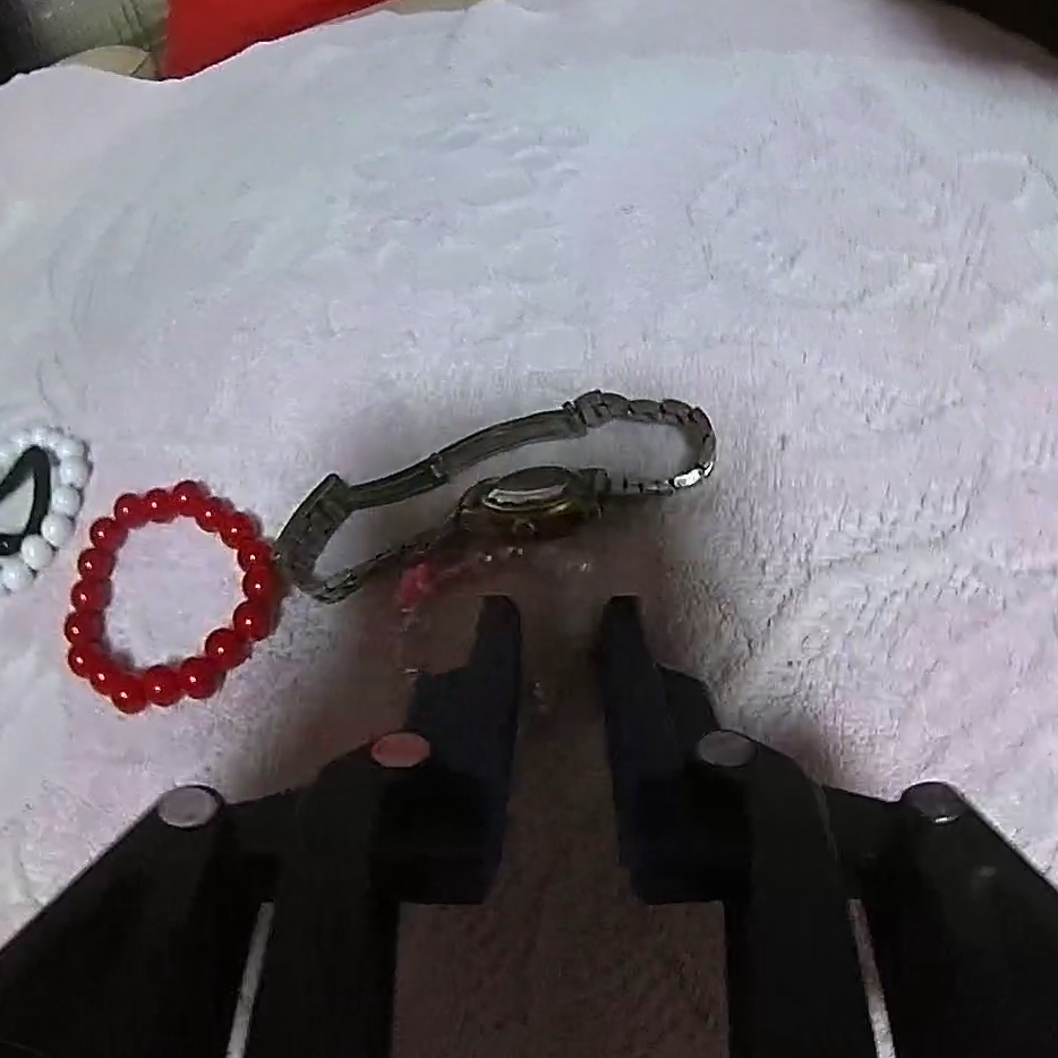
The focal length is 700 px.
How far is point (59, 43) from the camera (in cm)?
74.5
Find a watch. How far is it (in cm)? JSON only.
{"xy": [536, 503], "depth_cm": 13.9}
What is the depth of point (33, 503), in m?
0.158
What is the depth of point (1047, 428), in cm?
12.8
